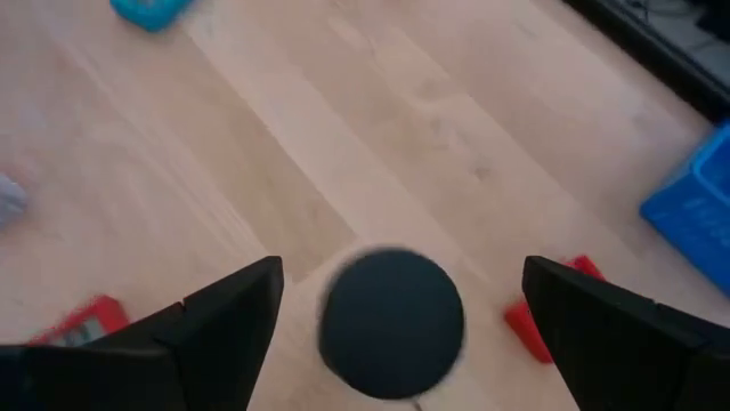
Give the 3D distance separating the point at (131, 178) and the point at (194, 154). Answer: I get 3.8 cm.
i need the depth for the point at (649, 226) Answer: 26.1 cm or so.
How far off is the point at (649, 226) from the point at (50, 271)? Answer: 37.6 cm
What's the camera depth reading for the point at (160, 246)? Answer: 20.8 cm from the camera.
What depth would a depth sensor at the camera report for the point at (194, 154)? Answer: I'd estimate 23.4 cm.
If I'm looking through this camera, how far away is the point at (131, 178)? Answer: 22.2 cm from the camera.
